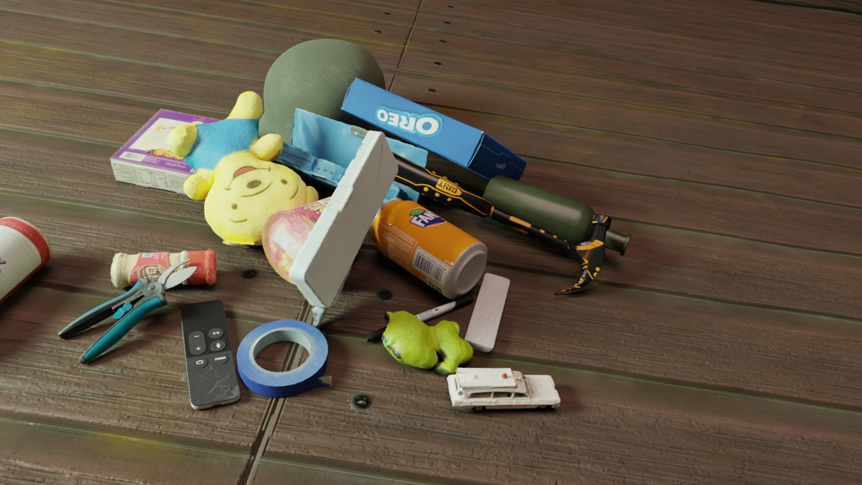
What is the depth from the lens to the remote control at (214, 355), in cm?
63.9
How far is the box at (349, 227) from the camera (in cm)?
67.7
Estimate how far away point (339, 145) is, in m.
0.84
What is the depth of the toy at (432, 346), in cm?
66.9
